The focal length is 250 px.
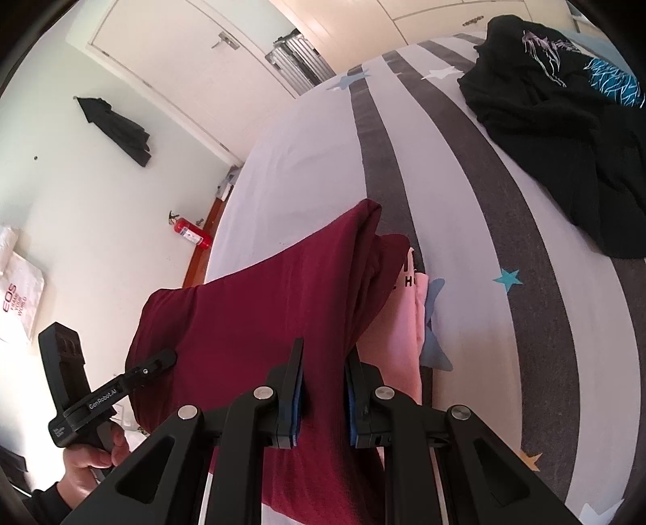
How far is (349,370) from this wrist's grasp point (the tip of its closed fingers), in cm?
4.0

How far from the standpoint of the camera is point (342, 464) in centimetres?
7.8

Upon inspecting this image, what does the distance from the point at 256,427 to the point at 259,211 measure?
1.095 ft

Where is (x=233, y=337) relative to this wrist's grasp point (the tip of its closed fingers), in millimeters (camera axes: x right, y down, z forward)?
(-68, 6, 45)

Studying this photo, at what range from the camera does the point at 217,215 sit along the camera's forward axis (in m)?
1.753

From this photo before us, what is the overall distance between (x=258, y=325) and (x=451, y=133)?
26.6cm

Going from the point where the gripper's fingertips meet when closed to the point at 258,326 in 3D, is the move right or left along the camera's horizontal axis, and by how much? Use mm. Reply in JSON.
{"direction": "left", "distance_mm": 46}

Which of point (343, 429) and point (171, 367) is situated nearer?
point (343, 429)

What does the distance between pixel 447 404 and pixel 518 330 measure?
63 millimetres

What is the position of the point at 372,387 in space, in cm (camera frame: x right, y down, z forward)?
(1.8, 3.8, 8.1)

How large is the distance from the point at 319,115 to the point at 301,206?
0.827 feet

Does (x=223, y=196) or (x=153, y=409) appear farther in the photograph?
(x=223, y=196)

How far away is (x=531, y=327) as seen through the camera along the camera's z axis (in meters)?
0.110

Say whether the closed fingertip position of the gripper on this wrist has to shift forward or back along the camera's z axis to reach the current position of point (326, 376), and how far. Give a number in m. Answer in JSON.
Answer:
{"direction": "back", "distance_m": 0.037}

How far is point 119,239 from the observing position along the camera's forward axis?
1.112 m

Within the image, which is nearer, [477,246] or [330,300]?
[330,300]

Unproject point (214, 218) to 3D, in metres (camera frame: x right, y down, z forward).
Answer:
(-0.840, -0.482, 1.755)

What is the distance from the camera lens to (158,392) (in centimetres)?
19.2

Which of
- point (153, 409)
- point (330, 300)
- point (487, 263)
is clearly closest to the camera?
point (330, 300)

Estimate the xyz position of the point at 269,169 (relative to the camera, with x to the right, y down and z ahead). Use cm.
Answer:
(-9.4, -19.7, 40.4)

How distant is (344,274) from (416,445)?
7.8 centimetres

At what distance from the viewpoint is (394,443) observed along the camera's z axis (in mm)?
54

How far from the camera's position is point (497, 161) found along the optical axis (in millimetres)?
163

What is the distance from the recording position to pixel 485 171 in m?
0.168

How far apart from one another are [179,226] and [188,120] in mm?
982

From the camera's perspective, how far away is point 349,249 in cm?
11.8

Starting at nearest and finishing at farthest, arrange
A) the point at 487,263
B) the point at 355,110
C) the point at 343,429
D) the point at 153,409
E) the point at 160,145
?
the point at 343,429 → the point at 487,263 → the point at 153,409 → the point at 355,110 → the point at 160,145
